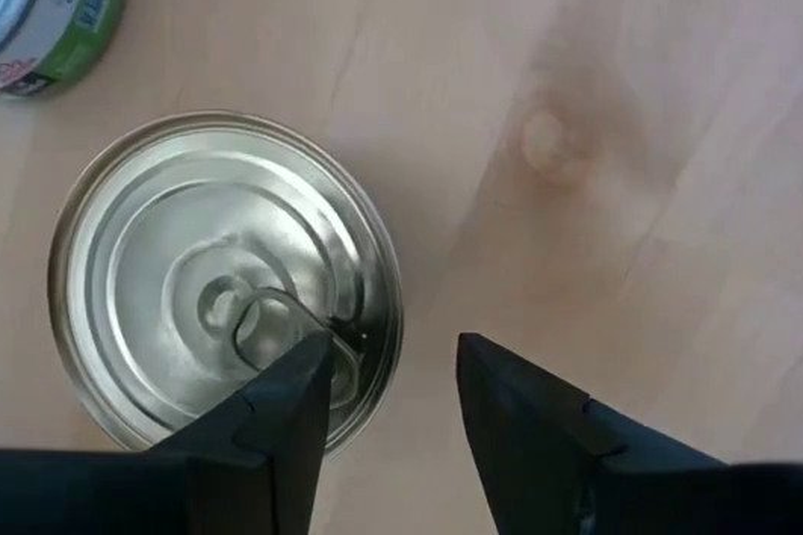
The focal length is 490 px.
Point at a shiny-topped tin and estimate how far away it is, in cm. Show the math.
Position in the image: (224, 250)
Endpoints: (49, 278), (398, 283)
Size in pixels = √((398 - 49)² + (283 - 278)²) = 349 px
Actual size ≈ 7.5 cm
Depth = focal length × actual size / size in pixels = 490 × 7.5 / 349 = 10.5 cm
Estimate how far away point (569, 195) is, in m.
0.126
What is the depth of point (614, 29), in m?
0.119
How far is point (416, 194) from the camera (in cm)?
13.3
